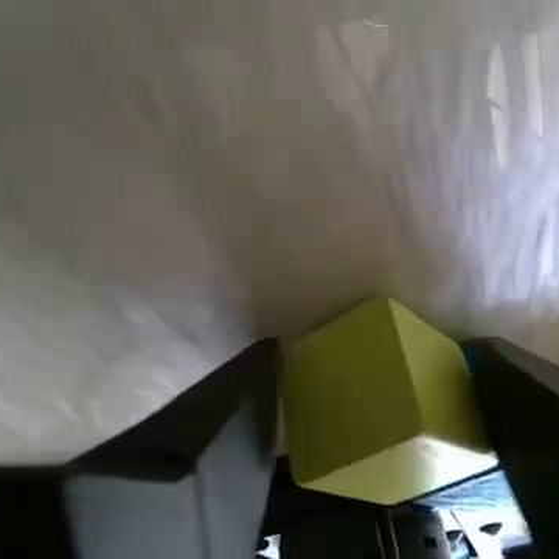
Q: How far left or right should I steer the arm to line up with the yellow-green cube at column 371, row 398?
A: left 0.2 cm
